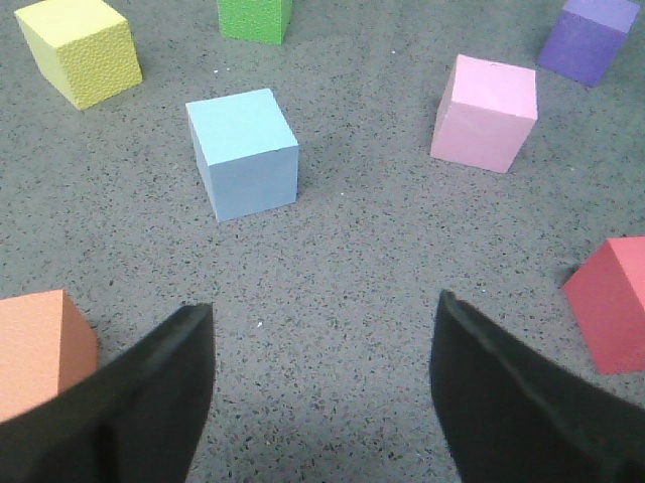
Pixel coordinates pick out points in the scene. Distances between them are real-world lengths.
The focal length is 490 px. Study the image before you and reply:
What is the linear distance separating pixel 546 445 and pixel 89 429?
0.208 feet

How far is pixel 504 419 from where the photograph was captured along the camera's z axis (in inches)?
3.27

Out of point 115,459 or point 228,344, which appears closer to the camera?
point 115,459

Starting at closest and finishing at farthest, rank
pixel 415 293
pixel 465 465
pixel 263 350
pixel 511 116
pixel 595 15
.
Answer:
1. pixel 465 465
2. pixel 263 350
3. pixel 415 293
4. pixel 511 116
5. pixel 595 15

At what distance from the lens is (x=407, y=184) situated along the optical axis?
38.8 cm

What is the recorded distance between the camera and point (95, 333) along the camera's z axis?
0.296 meters

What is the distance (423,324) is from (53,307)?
0.210 meters

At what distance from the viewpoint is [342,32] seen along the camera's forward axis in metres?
0.504

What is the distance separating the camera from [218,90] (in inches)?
17.17

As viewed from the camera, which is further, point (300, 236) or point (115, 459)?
point (300, 236)

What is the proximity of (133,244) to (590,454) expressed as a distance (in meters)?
0.318

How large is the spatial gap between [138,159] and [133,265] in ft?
0.313

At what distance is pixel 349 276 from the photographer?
33.3 cm

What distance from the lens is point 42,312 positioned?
0.779 ft

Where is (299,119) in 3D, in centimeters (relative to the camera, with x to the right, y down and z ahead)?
(-2.0, -8.6, 42.3)

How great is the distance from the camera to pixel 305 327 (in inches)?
12.17

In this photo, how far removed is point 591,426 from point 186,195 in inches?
12.98

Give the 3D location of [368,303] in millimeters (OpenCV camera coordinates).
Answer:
(29, 55, 323)

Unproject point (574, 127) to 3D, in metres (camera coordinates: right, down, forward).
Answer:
(0.224, -0.082, 0.444)

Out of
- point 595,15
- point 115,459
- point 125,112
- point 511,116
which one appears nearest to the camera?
point 115,459

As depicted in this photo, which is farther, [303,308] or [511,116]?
[511,116]

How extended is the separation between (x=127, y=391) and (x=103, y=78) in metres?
0.386

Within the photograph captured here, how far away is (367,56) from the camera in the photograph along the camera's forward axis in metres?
0.483
